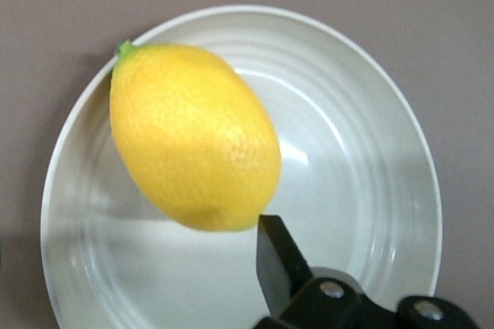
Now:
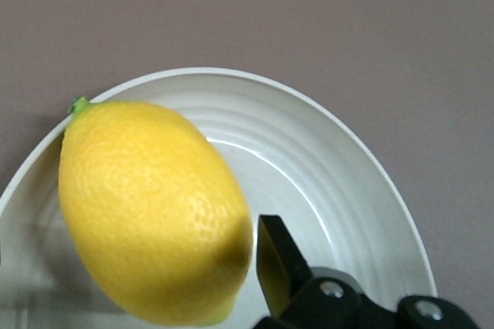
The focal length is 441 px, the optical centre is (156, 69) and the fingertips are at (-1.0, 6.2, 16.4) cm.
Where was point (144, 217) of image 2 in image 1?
[188, 149]
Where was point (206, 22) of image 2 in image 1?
out of view
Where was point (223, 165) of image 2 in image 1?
[255, 100]
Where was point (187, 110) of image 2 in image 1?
[220, 44]
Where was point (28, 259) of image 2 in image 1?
[86, 180]
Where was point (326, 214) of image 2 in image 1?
[345, 133]
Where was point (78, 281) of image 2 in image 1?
[129, 196]
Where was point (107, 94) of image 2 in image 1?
[148, 35]
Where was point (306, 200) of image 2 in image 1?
[327, 122]
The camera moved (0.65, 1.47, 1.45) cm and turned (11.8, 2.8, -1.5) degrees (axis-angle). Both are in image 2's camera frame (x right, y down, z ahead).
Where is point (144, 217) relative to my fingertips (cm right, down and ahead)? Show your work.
In image 1: (188, 149)
Lens distortion: small
Corrected for the turn = (188, 149) rotated by (-11.8, -2.8, 1.5) degrees = (164, 248)
Disparity in y = 248 − 217 = 31 px
Pixels from centre = 248 − 69 = 179 px
Depth = (focal length × move down − pixels from centre × move ahead) / disparity = (441 × 1.47 − 179 × 1.45) / 31 = (648.27 − 259.55) / 31 = 388.72 / 31 = 12.5 cm
Right of the camera = (x − centre x) × depth / focal length = (144 − 156) × 12.5 / 441 = -0.3 cm
Down from the camera = (y − centre y) × depth / focal length = (217 − 69) × 12.5 / 441 = 4.2 cm
Offset = (right, down, depth) − fingertips = (-0.3, 4.2, 12.5) − (-1.0, 6.2, 16.4) = (0.7, -2.0, -3.9) cm
Between the fingers? no
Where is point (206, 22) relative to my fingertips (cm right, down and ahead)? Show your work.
In image 1: out of view, so can't triangulate
Depth ≈ 23.4 cm
Right of the camera = (x − centre x) × depth / focal length = (206 − 156) × 23.4 / 441 = 2.7 cm
Down from the camera = (y − centre y) × depth / focal length = (22 − 69) × 23.4 / 441 = -2.5 cm
Offset = (right, down, depth) − fingertips = (2.7, -2.5, 23.4) − (-1.0, 6.2, 16.4) = (3.7, -8.7, 7.0) cm
Between the fingers? no
